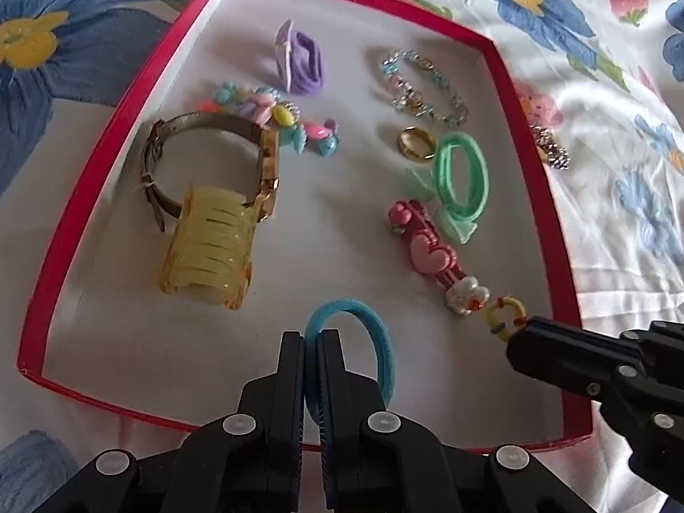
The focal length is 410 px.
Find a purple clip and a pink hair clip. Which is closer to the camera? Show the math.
Purple clip: at (300, 63), depth ≈ 21.5 cm
Pink hair clip: at (433, 258), depth ≈ 17.0 cm
Depths: 17.0 < 21.5
Closer: pink hair clip
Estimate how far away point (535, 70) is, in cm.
34.5
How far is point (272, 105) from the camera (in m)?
0.19
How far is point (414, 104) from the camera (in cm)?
23.7
